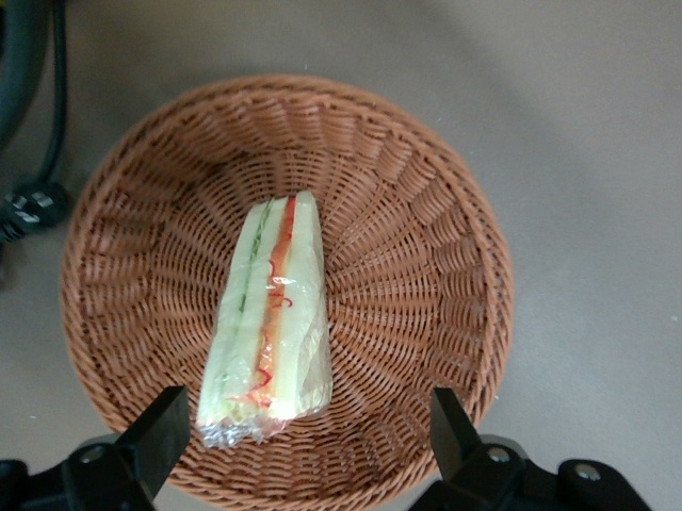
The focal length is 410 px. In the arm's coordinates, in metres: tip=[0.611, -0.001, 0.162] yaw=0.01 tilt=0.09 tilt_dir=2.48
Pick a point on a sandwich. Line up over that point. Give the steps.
Sandwich: at (272, 320)
Spot straight below the gripper: (339, 312)
Gap right in the picture ≈ -0.028 m
Gap up in the picture ≈ 0.015 m
Picture right, in the arm's axes = (cos(yaw), sin(yaw)) = (cos(0.01), sin(0.01)) = (1.000, 0.010)
Picture up, in the arm's axes = (-sin(yaw), cos(yaw)) = (-0.010, 1.000)
Move = gap right * picture right + gap up * picture up = -0.028 * (1.000, 0.010) + 0.015 * (-0.010, 1.000) = (-0.028, 0.015) m
Target = tip + move = (0.611, -0.001) + (-0.028, 0.015) = (0.583, 0.014) m
Length of the move = sqrt((-0.028)^2 + 0.015^2) = 0.032 m
Already lined up (within 0.02 m)? 0.032 >= 0.02, so no
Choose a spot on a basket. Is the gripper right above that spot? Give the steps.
Basket: at (426, 213)
Spot straight below the gripper: (339, 312)
Gap right in the picture ≈ 0.062 m
Gap up in the picture ≈ 0.069 m
Picture right, in the arm's axes = (cos(yaw), sin(yaw)) = (cos(0.01), sin(0.01)) = (1.000, 0.010)
Picture up, in the arm's axes = (-sin(yaw), cos(yaw)) = (-0.010, 1.000)
Move = gap right * picture right + gap up * picture up = 0.062 * (1.000, 0.010) + 0.069 * (-0.010, 1.000) = (0.061, 0.070) m
Target = tip + move = (0.611, -0.001) + (0.061, 0.070) = (0.672, 0.069) m
Length of the move = sqrt(0.061^2 + 0.070^2) = 0.093 m
Lined up (within 0.02 m)? 0.093 >= 0.02, so no
